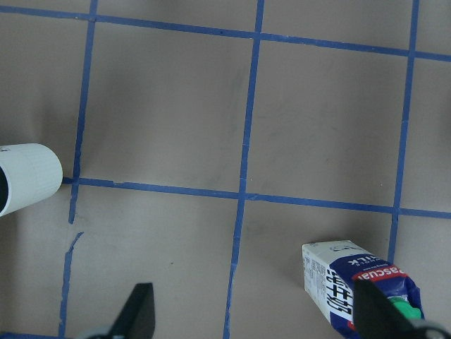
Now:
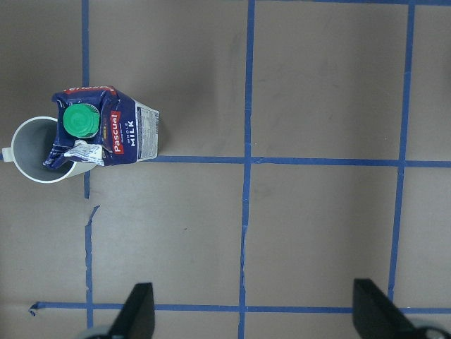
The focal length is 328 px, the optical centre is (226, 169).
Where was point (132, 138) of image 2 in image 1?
moved
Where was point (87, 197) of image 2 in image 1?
[71, 222]
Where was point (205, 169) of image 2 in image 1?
[197, 201]
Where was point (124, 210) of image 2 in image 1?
[109, 238]
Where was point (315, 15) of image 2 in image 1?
[318, 58]
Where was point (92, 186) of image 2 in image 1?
[78, 211]
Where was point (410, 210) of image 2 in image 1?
[403, 259]
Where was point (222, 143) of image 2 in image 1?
[217, 176]
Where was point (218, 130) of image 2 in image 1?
[213, 163]
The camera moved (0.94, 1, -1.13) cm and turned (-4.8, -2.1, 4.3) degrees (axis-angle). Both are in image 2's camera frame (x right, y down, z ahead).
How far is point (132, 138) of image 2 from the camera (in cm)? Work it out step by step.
Match in image 1: it moved, so can't triangulate
Depth ≈ 35.9 cm
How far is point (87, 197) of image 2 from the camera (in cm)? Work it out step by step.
Match in image 1: (71, 222)
Lens distortion: small
Without the rotation = (71, 222) rotated by (4.8, 2.1, -4.3) degrees = (90, 204)
Shift in y = 204 − 197 = 7 px, too small to triangulate
Depth ≈ 50.4 cm
